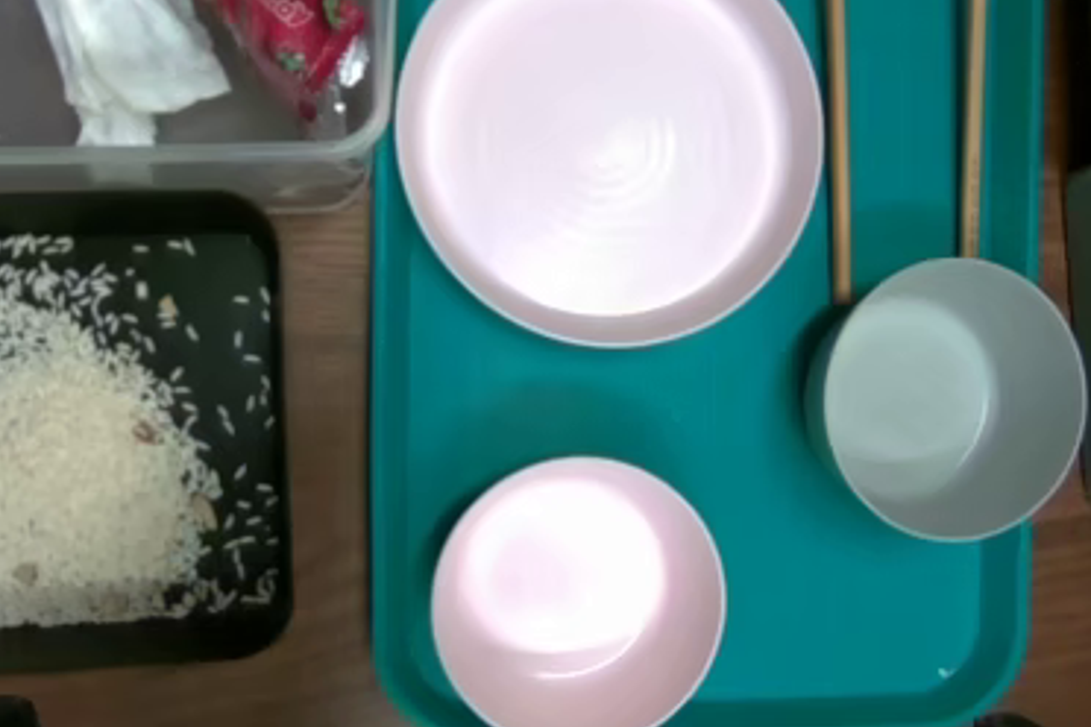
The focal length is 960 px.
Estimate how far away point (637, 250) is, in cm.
42.6
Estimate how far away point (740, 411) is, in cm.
43.8
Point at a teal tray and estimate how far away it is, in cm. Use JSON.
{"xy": [872, 646], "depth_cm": 44.8}
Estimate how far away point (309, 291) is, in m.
0.417
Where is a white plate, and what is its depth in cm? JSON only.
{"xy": [611, 106], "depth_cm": 42.3}
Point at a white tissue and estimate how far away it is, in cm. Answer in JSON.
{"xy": [136, 60], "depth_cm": 37.7}
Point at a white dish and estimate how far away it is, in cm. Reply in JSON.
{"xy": [579, 581], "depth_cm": 41.8}
